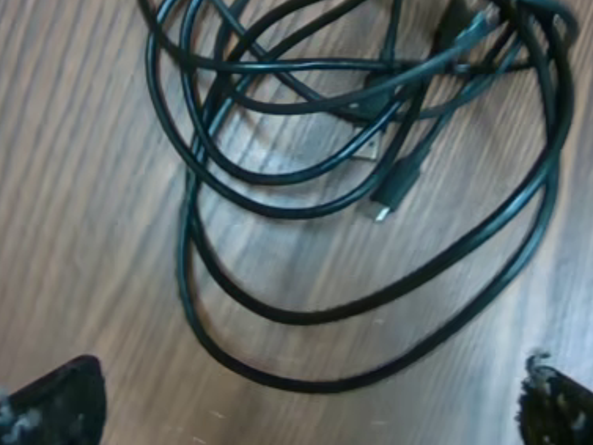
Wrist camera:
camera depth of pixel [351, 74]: 9 inches
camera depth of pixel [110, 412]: 9 inches
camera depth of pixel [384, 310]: 9 inches
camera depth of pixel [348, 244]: 9 inches
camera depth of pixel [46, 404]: 3 inches
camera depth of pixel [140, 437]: 9 inches
